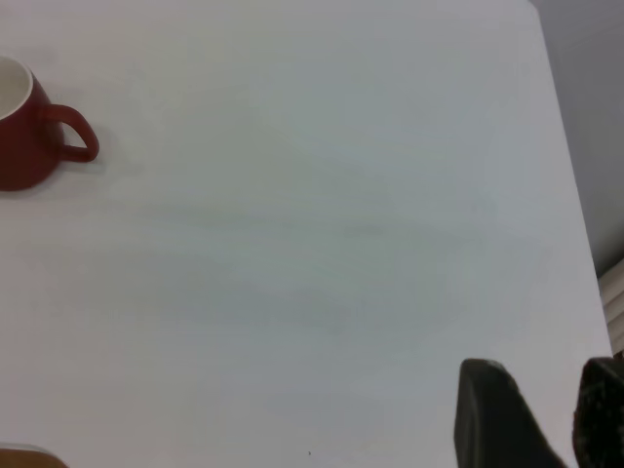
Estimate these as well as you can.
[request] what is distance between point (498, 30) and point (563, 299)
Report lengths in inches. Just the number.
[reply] 13.4
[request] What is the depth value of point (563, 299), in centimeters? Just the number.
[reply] 53.1
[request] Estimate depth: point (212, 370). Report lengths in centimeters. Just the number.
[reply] 46.7
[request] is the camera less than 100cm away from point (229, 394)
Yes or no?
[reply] yes
